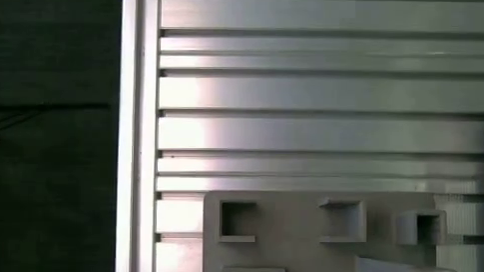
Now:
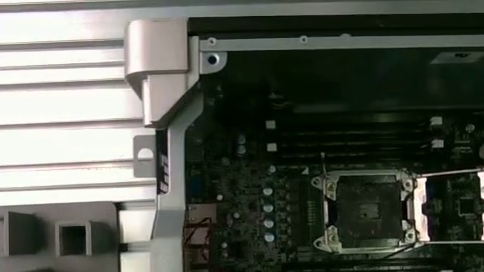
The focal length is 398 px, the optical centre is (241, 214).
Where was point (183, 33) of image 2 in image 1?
out of view
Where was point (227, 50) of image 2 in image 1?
out of view
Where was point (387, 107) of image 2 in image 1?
out of view
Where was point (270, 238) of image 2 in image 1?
out of view
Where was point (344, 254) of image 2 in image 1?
out of view
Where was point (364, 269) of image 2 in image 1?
out of view
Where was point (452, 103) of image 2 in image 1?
out of view
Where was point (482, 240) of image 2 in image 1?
out of view
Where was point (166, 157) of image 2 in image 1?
out of view
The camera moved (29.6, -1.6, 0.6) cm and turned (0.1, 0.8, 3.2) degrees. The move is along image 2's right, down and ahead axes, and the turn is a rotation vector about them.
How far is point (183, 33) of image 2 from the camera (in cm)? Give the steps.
In image 1: out of view, so can't triangulate
Depth by eye ≈ 21.2 cm
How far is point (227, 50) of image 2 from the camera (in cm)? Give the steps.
In image 1: out of view, so can't triangulate
Depth by eye ≈ 21.4 cm
